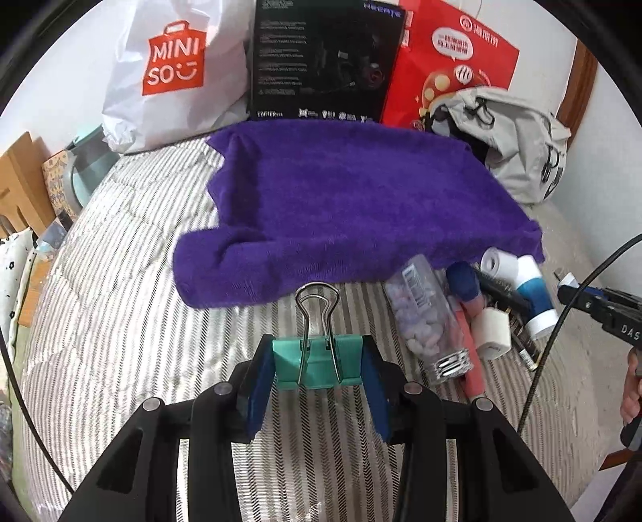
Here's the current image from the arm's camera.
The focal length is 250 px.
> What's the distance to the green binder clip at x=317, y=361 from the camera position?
107 mm or so.
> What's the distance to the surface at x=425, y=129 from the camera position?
333 mm or so.
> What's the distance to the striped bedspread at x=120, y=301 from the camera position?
149 mm or so.
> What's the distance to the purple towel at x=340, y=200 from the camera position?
224 mm or so.
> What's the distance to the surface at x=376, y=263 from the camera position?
166 mm or so.
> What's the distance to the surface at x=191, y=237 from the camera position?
132 mm or so.
